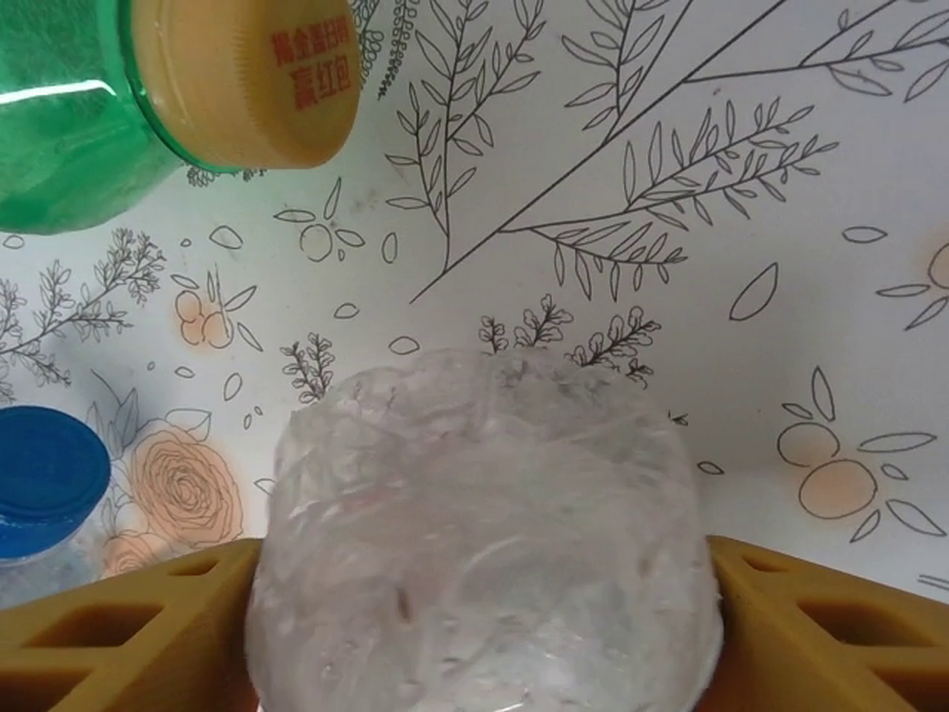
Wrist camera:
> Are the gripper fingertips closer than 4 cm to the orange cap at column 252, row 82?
Nope.
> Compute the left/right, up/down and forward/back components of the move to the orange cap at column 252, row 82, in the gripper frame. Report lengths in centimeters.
Left by 2.9 cm, up by 7.0 cm, forward by 1.3 cm.
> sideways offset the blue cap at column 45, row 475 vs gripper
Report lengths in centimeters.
Left by 9.9 cm.
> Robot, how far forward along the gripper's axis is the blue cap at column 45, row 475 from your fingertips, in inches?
About 1.5 in.
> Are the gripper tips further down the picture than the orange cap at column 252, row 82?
Yep.
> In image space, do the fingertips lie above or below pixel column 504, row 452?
Below.
